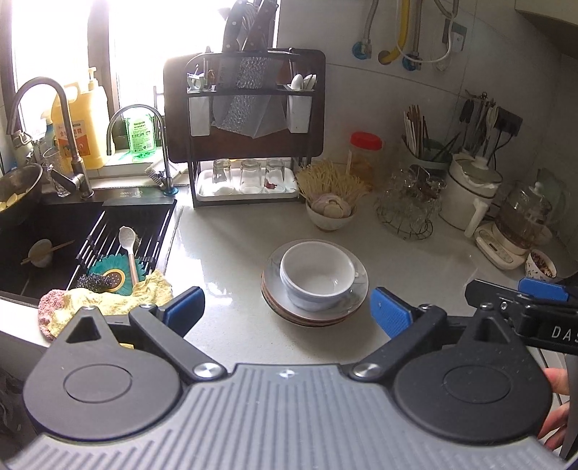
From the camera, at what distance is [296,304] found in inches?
16.35

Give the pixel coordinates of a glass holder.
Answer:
[408,203]

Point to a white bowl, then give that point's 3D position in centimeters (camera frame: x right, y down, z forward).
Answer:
(318,276), at (5.5, 8.9, 49.4)

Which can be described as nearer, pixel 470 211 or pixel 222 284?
pixel 222 284

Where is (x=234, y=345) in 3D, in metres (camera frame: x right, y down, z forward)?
(-0.087, 0.188, 0.399)

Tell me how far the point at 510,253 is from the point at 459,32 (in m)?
0.690

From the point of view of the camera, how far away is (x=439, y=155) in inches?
29.11

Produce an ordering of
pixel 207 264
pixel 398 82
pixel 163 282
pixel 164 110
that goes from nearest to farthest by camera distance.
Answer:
pixel 163 282
pixel 207 264
pixel 164 110
pixel 398 82

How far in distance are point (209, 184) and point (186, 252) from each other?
24.2 cm

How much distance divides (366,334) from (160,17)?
38.81 inches

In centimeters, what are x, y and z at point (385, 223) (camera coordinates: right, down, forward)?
(25.4, -1.1, 68.3)

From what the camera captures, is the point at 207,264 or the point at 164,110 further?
the point at 164,110

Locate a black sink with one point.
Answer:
(54, 231)

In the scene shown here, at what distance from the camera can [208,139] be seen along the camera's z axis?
629 mm

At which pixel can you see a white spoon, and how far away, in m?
(128,250), 0.600 m

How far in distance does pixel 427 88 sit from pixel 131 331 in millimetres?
909

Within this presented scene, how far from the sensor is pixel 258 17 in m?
0.409

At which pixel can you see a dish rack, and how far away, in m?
(249,145), 0.652 m

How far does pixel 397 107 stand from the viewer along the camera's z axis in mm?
720

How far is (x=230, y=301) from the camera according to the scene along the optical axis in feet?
1.526

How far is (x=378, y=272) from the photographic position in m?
0.550

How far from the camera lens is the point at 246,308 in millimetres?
458
